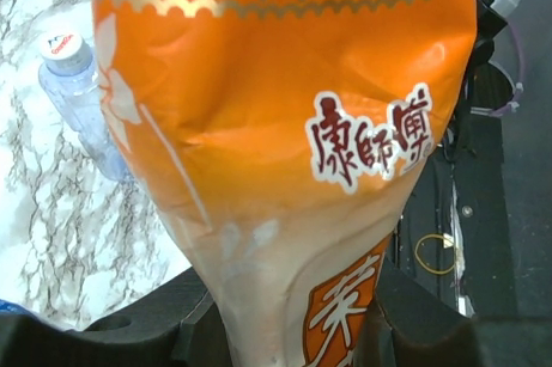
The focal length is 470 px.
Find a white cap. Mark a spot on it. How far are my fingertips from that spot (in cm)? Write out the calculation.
Where the fingertips would meet: pixel (302, 236), depth ≈ 14.9 cm
White cap: pixel (65, 54), depth ≈ 34.3 cm
Forward = object depth - fingertip depth = 34.3 - 14.9 = 19.4 cm
Right of the fingertips ≈ -18.3 cm
Down from the fingertips ≈ -10.9 cm
Straight-line distance = √(forward² + right² + down²) = √(19.4² + (-18.3)² + (-10.9)²) = 28.8 cm
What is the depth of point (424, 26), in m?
0.067
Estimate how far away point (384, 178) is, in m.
0.065
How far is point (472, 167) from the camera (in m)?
0.552
